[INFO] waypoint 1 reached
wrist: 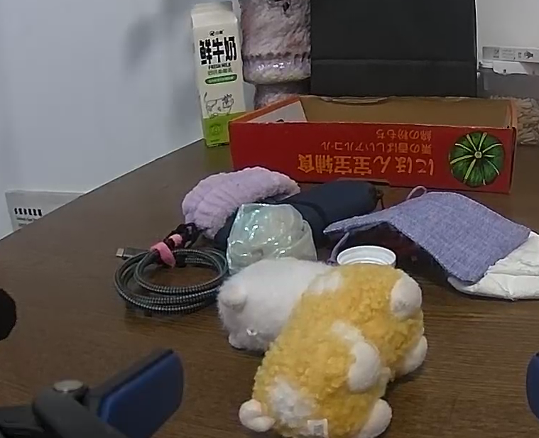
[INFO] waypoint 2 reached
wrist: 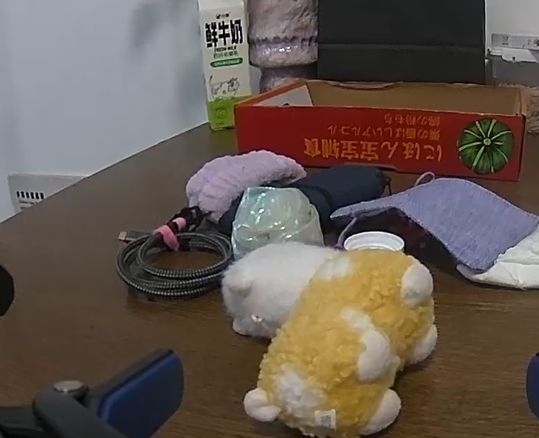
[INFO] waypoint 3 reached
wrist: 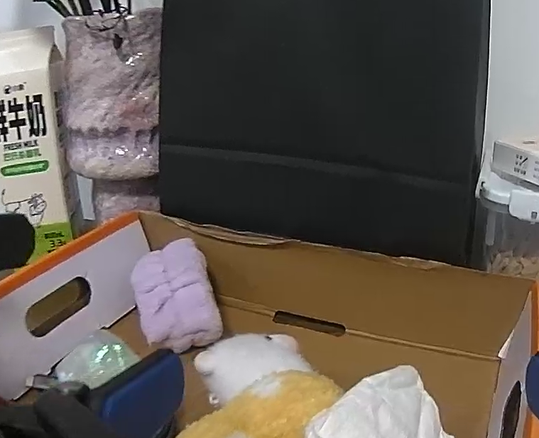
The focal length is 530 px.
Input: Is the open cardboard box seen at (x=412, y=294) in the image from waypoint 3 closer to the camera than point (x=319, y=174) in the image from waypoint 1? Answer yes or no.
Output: yes
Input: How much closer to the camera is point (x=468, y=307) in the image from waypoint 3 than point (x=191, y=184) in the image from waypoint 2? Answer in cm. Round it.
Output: 12 cm
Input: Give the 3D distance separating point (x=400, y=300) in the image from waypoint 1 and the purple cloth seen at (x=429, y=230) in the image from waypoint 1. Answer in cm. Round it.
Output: 13 cm
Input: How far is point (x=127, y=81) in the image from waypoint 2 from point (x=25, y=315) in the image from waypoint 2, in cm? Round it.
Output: 85 cm
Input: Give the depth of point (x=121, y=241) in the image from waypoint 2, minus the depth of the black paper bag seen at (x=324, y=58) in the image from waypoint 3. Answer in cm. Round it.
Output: 10 cm
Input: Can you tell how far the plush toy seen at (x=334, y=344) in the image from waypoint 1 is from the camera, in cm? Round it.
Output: 21 cm
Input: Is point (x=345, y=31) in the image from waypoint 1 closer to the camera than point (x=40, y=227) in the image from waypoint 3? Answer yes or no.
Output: no
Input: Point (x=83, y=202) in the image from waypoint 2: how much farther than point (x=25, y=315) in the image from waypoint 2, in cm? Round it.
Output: 22 cm
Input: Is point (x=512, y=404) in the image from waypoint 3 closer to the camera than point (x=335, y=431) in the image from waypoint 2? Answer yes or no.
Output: no
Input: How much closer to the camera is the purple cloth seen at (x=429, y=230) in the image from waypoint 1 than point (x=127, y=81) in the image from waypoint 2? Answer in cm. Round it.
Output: 75 cm
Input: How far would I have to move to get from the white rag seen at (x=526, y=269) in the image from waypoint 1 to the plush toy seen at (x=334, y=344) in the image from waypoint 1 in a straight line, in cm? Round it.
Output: 18 cm
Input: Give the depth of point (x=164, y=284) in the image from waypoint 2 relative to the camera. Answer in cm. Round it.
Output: 34 cm
